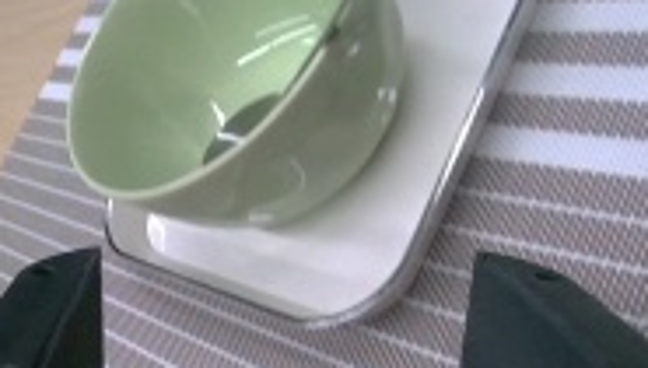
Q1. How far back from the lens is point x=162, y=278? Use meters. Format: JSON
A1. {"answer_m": 0.302}

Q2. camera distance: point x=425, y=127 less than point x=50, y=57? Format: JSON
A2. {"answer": true}

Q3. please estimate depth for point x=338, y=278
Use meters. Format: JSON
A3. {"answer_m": 0.249}

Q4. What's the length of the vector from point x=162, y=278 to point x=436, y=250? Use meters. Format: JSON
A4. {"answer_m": 0.118}

